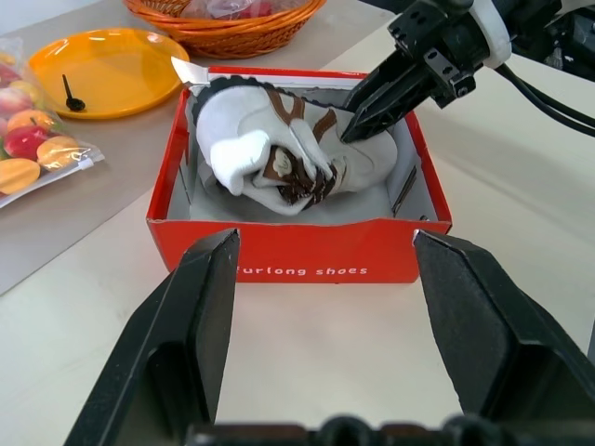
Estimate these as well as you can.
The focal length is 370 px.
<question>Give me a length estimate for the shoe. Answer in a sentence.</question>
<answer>From one end to the other, the shoe is roughly 150 millimetres.</answer>
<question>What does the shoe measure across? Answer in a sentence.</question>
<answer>The shoe has a width of 81 millimetres.</answer>
